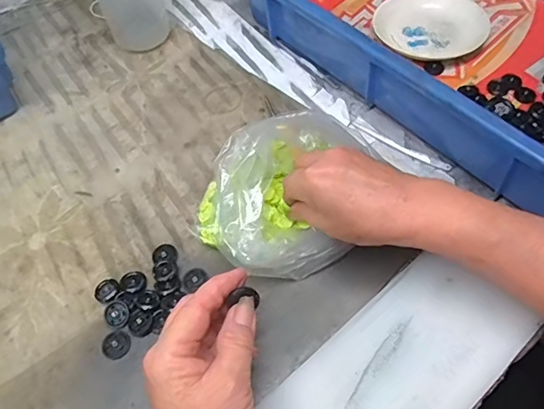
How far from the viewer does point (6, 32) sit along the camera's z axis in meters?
0.552

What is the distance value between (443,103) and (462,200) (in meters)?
0.098

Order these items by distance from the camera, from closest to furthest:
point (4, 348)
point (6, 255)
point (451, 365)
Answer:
point (451, 365) → point (4, 348) → point (6, 255)

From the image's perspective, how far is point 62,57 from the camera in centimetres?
52.9

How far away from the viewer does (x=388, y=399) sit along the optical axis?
0.307 metres

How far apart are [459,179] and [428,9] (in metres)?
0.218

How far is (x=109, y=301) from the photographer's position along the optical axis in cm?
36.2

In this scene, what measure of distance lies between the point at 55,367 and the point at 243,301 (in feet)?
0.518

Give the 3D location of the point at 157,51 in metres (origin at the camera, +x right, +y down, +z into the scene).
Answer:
(-0.131, -0.174, 0.533)

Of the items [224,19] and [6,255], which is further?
[224,19]

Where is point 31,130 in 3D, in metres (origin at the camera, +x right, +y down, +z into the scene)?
(-0.242, -0.074, 0.471)

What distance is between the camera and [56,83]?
0.507 meters

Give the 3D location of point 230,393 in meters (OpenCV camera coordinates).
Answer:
(-0.022, 0.100, 0.249)

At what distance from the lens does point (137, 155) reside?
0.449 metres

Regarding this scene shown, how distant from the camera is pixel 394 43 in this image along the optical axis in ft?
1.617

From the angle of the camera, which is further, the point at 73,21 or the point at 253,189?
the point at 73,21

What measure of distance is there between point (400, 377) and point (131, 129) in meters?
0.334

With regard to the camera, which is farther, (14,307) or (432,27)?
(432,27)

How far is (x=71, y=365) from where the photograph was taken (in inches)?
13.37

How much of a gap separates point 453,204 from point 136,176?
10.90 inches

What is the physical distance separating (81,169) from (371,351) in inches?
12.08

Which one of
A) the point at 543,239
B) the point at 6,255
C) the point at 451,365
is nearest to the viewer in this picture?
the point at 543,239

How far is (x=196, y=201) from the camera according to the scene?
0.417 metres
